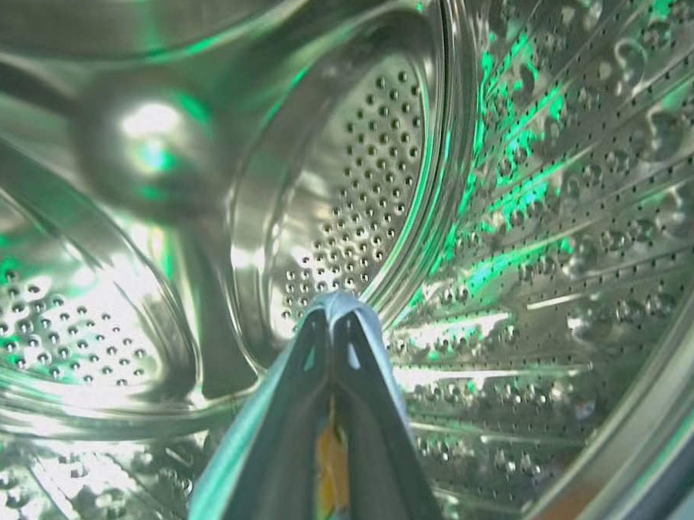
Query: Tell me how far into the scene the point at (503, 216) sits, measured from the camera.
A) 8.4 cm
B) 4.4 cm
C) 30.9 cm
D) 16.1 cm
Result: C)
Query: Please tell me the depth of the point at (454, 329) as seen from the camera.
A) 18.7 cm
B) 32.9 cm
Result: B)
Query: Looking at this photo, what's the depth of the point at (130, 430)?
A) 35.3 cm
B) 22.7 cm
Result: A)
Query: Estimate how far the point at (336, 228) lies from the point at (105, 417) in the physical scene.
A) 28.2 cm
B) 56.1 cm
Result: A)
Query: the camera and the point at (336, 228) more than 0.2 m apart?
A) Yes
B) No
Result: A)
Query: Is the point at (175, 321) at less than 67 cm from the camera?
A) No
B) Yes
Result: B)
